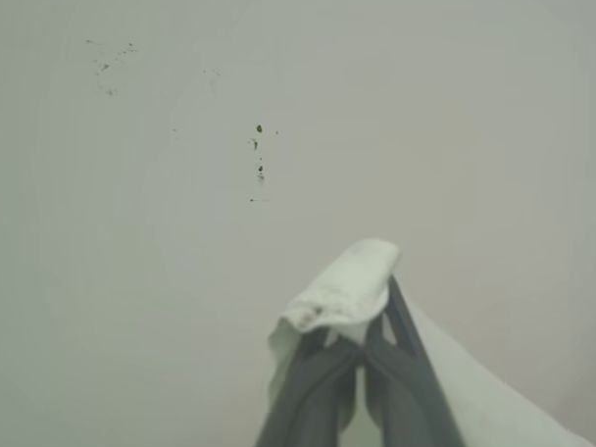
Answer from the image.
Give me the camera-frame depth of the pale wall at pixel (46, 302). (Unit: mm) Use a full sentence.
The pale wall at pixel (46, 302) sits 299 millimetres from the camera.
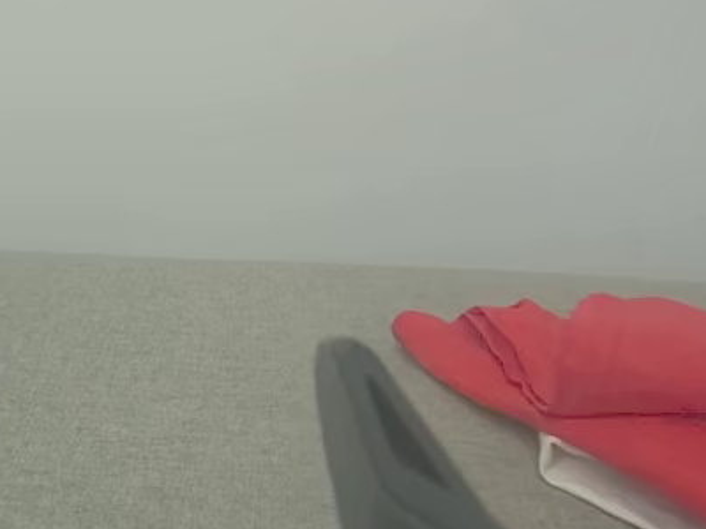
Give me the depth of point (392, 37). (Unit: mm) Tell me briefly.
Point (392, 37) sits 646 millimetres from the camera.
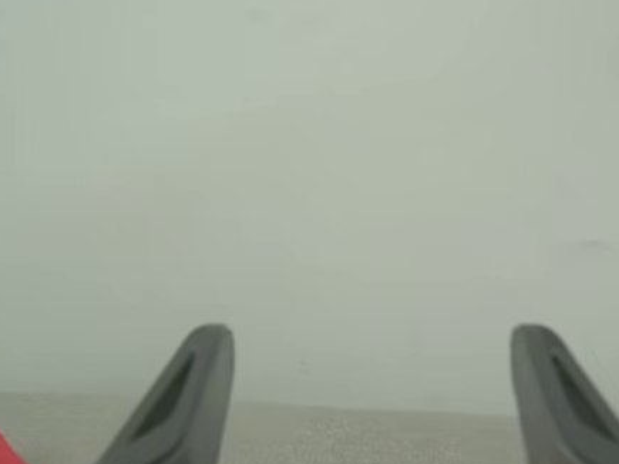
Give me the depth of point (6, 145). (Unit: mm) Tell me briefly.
Point (6, 145) sits 684 millimetres from the camera.
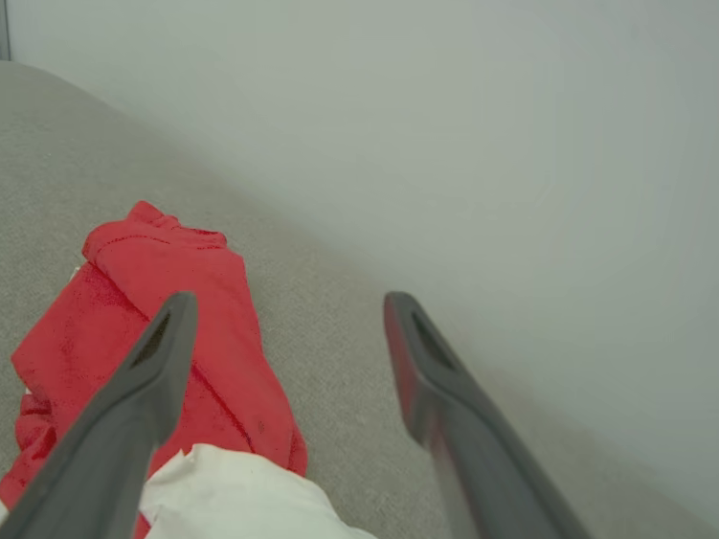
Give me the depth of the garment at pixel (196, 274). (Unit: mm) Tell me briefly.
The garment at pixel (196, 274) sits 293 millimetres from the camera.
